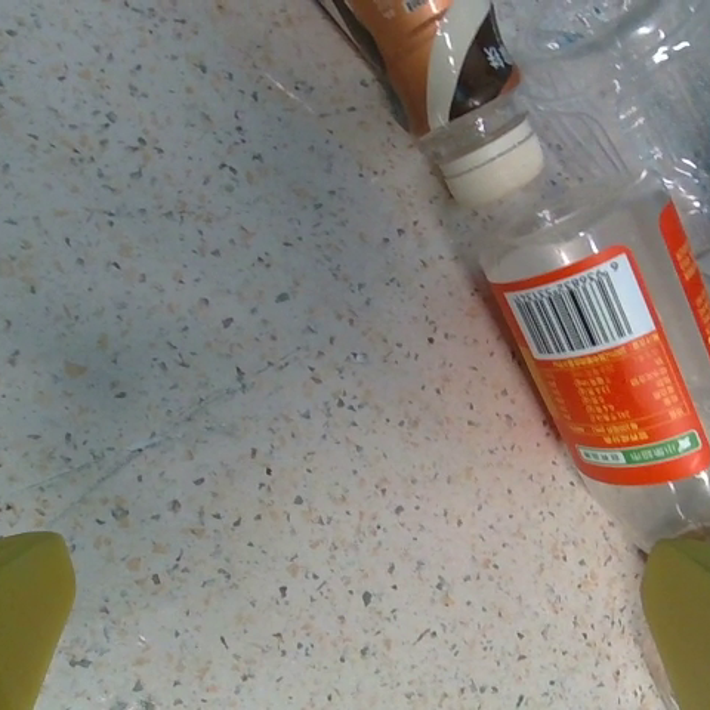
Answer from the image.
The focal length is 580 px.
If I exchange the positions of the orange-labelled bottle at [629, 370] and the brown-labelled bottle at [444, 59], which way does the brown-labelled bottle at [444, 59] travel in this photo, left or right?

right

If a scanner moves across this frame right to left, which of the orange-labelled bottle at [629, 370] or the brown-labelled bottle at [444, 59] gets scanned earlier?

the orange-labelled bottle

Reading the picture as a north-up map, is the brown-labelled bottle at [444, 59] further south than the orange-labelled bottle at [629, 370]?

no

